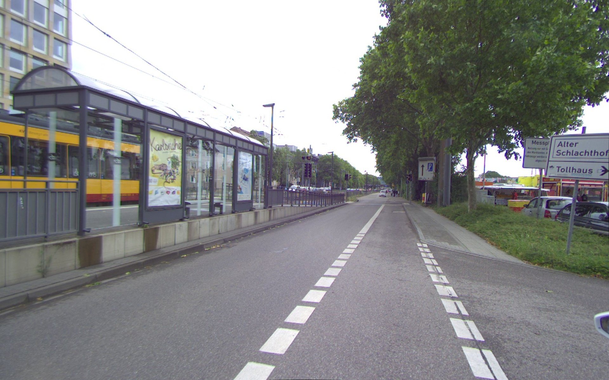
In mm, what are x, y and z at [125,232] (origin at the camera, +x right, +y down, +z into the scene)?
(-3674, 795, 6339)

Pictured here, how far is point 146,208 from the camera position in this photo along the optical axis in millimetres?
7078

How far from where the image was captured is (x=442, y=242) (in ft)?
29.4

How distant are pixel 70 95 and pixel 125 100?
3.28ft

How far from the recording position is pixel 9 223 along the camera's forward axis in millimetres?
4550

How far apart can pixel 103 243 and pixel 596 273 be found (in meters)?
9.76

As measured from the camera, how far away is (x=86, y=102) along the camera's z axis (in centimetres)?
566

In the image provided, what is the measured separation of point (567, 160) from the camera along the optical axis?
7.25m

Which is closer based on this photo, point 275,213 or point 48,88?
point 48,88

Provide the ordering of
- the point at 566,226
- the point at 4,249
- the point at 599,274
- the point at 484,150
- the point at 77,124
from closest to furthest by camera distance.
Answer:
the point at 4,249 < the point at 77,124 < the point at 599,274 < the point at 566,226 < the point at 484,150

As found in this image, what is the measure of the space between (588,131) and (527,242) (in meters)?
2.84

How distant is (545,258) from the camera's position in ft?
23.2

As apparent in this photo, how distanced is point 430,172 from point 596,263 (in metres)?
22.0

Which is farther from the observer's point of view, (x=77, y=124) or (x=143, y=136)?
(x=143, y=136)

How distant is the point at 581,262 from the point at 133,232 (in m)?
9.56

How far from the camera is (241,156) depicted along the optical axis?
11404 millimetres

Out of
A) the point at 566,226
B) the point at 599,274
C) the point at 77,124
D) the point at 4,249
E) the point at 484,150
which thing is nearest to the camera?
the point at 4,249

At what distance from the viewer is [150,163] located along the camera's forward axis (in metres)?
7.14

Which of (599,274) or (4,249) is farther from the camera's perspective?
(599,274)

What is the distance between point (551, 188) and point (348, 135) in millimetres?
23768

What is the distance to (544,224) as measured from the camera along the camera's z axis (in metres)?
9.78

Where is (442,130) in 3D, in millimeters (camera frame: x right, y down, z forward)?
(6234, -2708, 14343)

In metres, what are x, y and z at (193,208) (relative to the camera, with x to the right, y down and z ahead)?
(-3.96, 0.55, 10.87)
